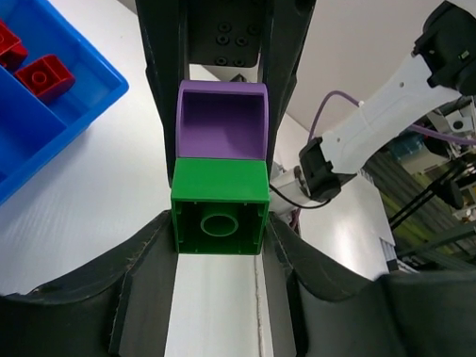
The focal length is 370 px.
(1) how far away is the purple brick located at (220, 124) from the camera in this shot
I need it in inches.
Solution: About 5.4 in.
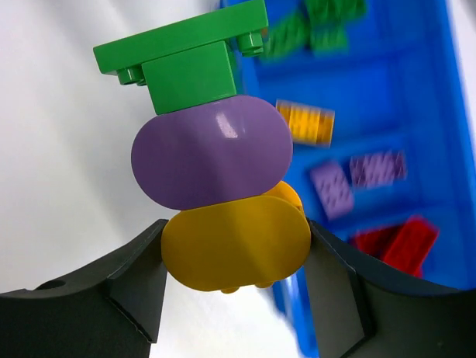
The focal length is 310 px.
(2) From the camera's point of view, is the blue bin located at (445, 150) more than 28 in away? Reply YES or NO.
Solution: NO.
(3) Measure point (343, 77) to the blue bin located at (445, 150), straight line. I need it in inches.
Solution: About 5.0 in.
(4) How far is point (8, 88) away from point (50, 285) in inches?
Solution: About 11.6 in.
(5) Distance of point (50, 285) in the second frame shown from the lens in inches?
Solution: About 3.0 in.
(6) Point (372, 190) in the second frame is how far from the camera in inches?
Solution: About 13.4 in.
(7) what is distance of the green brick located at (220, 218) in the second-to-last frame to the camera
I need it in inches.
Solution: About 5.4 in.
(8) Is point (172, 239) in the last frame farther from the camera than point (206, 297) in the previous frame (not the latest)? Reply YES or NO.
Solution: NO.
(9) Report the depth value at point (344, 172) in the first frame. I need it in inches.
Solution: About 21.8 in.
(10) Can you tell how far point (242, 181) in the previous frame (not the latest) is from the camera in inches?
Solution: About 4.9 in.
